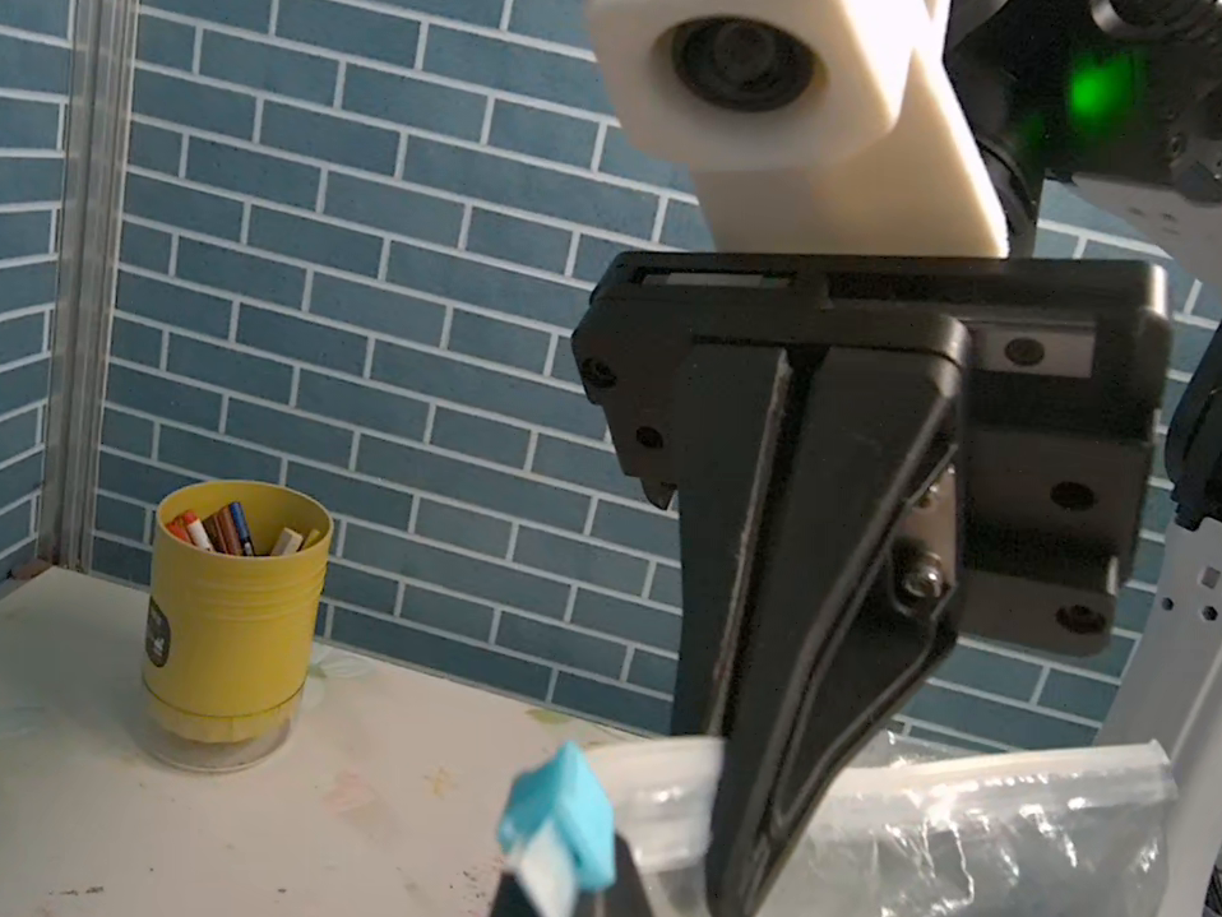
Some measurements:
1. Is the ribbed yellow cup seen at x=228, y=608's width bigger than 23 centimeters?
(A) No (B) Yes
A
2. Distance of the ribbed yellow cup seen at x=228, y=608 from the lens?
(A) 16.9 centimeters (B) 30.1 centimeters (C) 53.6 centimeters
C
